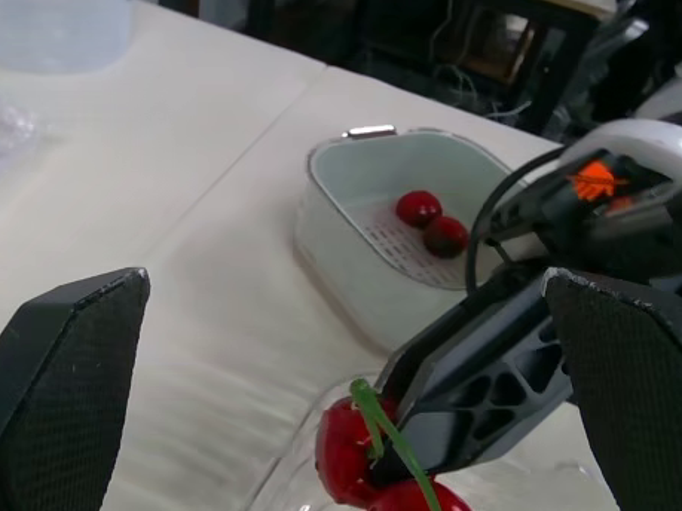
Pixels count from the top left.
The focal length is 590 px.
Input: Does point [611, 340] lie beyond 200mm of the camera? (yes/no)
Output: No.
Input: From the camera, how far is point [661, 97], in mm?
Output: Roughly 194mm.
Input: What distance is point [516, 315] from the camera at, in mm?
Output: Roughly 133mm from the viewpoint.
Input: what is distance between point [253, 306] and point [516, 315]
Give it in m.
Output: They're about 0.257m apart.
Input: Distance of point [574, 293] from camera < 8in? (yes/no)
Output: Yes.
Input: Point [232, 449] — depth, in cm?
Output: The depth is 29.4cm.
